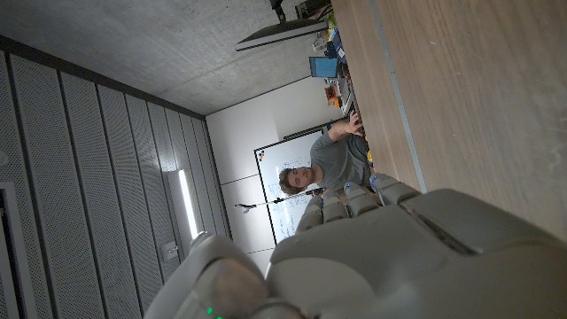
- Please report the distance between the lens and the spot at [489, 72].
- 17.1 cm
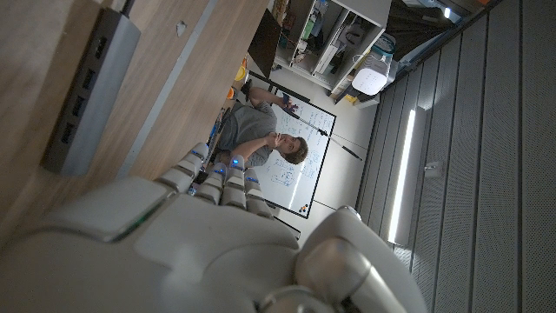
- Please report the distance between the lens and the spot at [499, 161].
- 104.3 cm
